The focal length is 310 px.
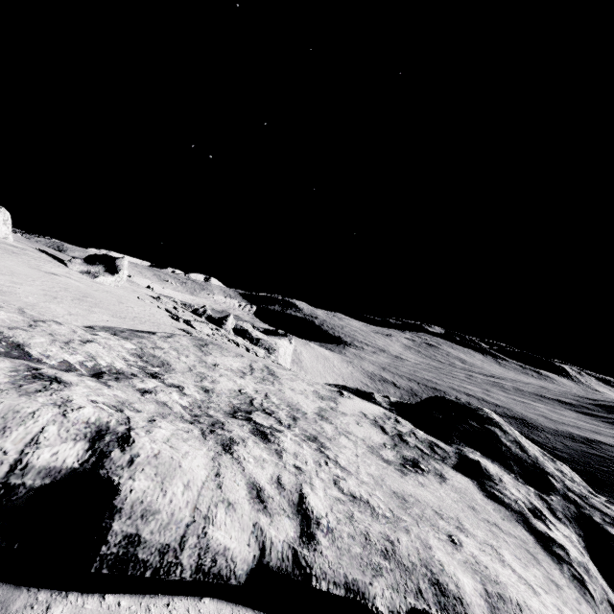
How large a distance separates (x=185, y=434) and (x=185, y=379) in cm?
349

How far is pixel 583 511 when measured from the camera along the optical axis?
9.83 metres

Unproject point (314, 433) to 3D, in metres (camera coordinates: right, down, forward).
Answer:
(0.19, 3.31, 8.05)

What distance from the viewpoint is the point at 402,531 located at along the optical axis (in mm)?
5367

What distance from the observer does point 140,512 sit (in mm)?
3281

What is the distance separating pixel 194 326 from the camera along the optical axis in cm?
2283

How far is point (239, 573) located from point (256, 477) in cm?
118

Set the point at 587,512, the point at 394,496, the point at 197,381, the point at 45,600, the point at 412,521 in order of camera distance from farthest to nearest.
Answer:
1. the point at 587,512
2. the point at 197,381
3. the point at 394,496
4. the point at 412,521
5. the point at 45,600

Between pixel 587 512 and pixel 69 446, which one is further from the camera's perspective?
pixel 587 512

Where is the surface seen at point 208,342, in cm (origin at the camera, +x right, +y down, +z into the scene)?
(-412, 147, 1288)

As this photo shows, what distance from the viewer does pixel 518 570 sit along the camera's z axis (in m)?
5.93

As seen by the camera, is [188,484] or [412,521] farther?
[412,521]

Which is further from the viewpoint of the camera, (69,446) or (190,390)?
(190,390)

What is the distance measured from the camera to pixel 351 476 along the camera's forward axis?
652 cm

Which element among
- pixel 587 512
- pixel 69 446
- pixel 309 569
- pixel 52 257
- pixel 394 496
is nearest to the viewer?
pixel 69 446

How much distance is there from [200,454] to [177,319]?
63.7 ft

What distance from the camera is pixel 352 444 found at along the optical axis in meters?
8.41

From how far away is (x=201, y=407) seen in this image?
691 centimetres

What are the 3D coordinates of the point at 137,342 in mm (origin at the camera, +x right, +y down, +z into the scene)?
(-5197, 1075, 9422)

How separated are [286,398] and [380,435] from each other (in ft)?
10.8

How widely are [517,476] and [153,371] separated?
12263 millimetres

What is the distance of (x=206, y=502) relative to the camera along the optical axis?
3.72m

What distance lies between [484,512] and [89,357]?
9.89 m
